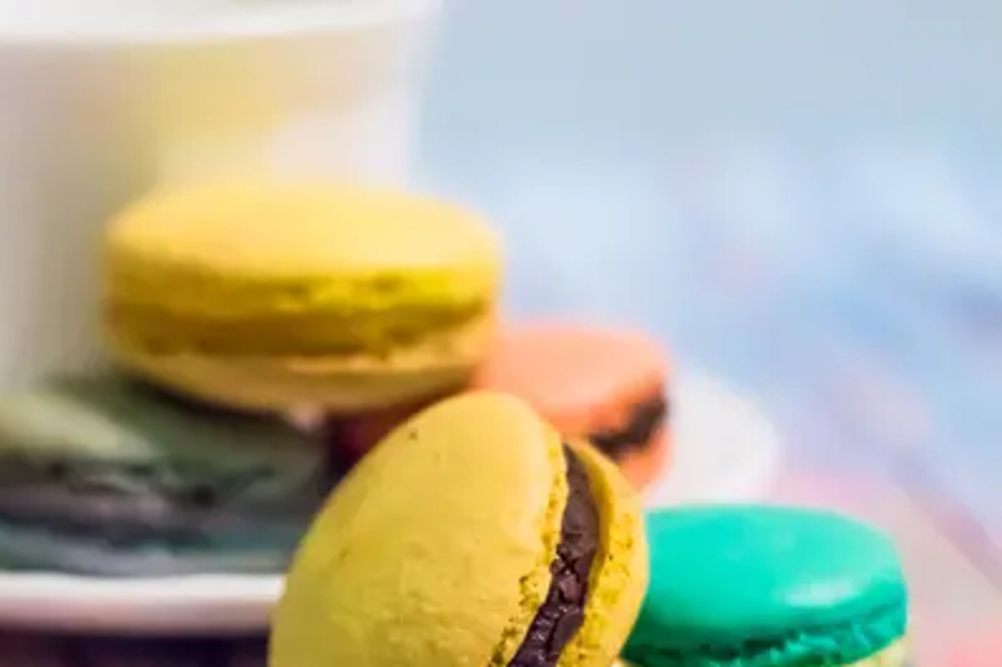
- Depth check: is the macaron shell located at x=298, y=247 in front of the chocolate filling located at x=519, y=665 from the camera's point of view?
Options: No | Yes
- No
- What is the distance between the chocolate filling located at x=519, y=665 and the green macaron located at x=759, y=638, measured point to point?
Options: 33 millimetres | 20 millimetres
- 33 millimetres
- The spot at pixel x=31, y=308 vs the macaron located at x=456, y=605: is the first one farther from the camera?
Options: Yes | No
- Yes
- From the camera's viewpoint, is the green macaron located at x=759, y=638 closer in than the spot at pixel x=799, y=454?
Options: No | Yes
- Yes
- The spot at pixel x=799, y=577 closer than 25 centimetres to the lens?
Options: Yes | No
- No
